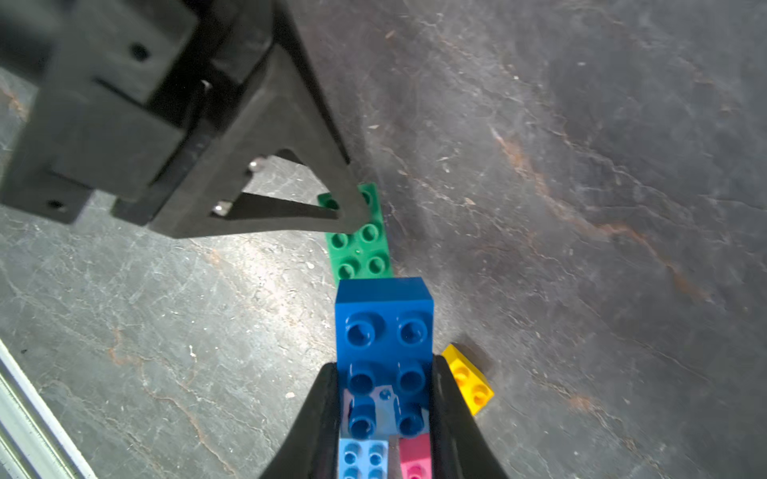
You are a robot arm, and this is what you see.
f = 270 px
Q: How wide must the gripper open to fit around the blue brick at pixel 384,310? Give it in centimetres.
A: Around 3.1 cm
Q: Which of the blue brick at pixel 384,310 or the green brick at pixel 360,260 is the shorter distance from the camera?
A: The blue brick
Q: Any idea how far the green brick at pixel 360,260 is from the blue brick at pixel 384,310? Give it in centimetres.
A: Around 6.1 cm
